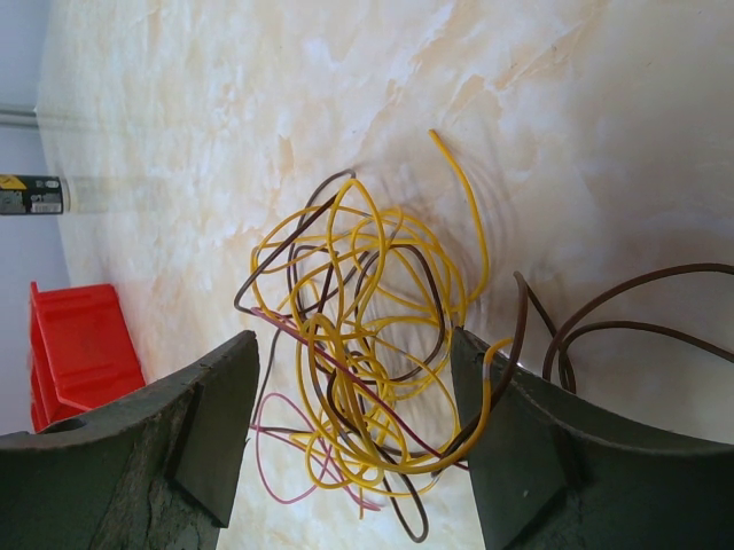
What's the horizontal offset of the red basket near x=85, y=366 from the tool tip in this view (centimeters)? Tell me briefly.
About 27.9 cm left, I think.
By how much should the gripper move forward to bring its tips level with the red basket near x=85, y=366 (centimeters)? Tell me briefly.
Around 14.1 cm forward.
